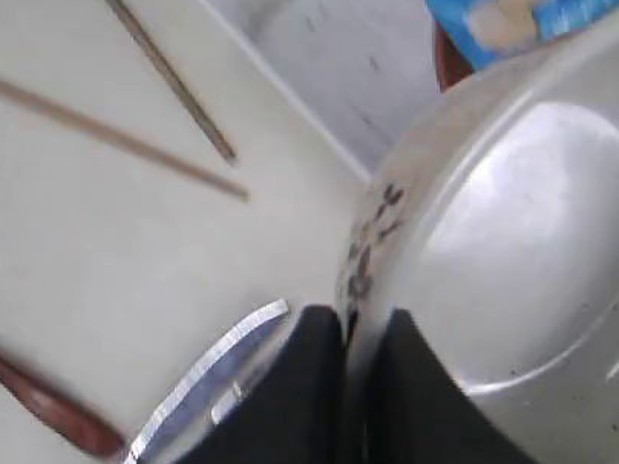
Q1. Is the camera more than 55 cm away from the surface at (192, 115)?
A: Yes
B: No
A1. B

Q2. The surface at (206, 34) is how far from the camera?
A: 55 cm
B: 38 cm
C: 18 cm
D: 26 cm
A2. B

Q3. What is the distance between the camera and the surface at (26, 319)?
A: 38 cm
B: 133 cm
C: 88 cm
D: 58 cm
A3. A

